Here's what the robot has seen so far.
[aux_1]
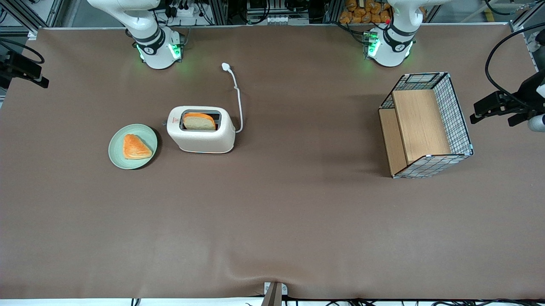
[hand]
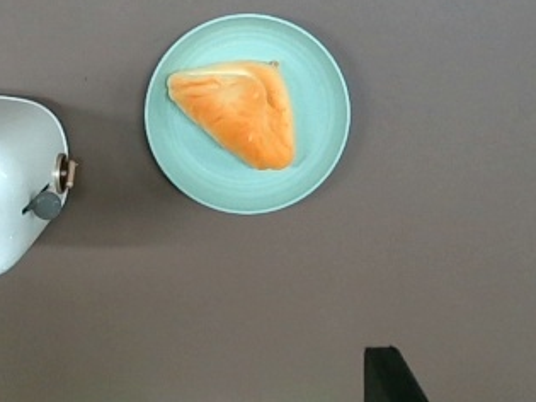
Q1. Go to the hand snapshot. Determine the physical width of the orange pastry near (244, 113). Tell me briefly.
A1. About 4.0 inches across.

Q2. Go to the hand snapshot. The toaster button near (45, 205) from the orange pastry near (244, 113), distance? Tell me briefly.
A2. Just about 7.8 inches.

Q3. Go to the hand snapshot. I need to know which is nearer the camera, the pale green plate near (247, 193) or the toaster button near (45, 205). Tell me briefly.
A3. The nearer one is the toaster button.

